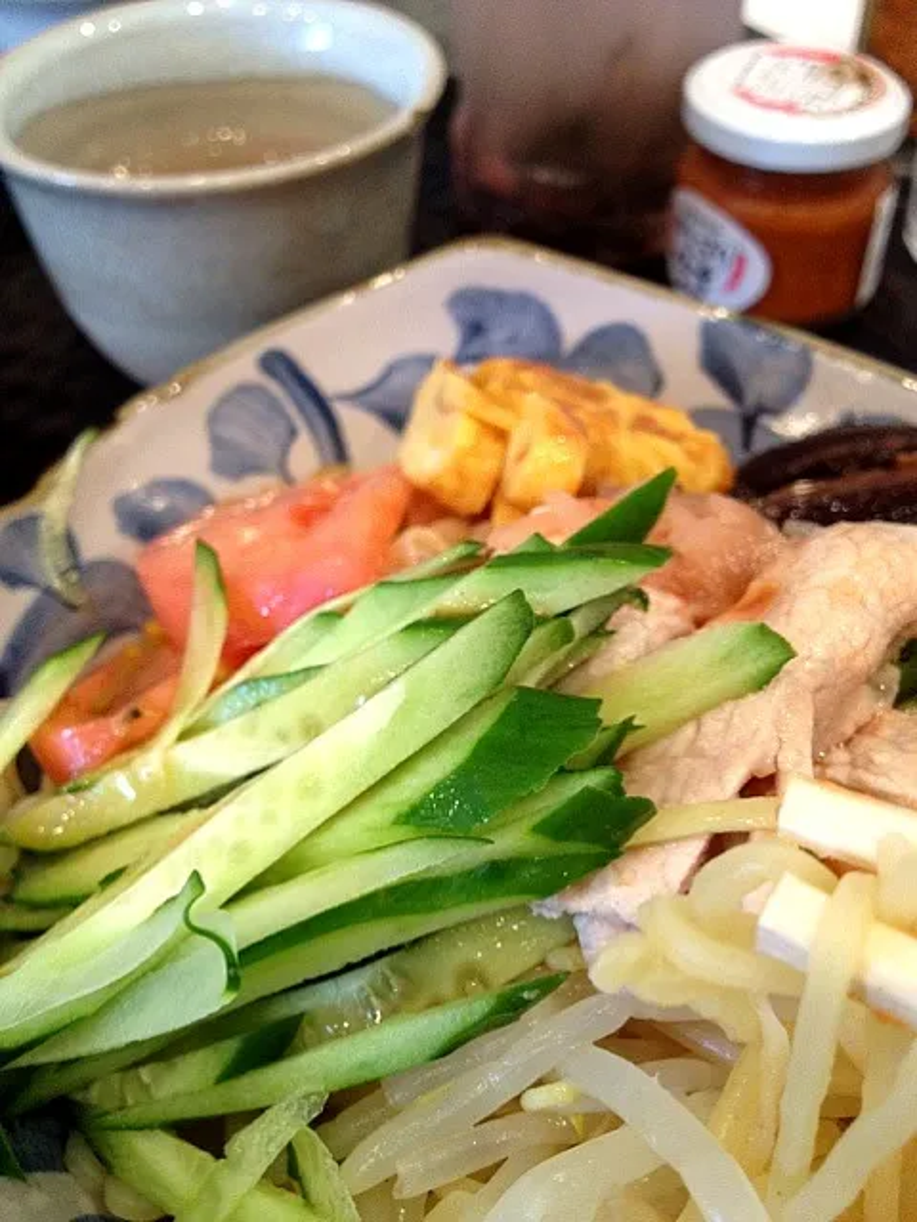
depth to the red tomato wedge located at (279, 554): 258mm
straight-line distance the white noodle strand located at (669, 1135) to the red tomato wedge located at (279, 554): 101mm
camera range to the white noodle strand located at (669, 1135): 188mm
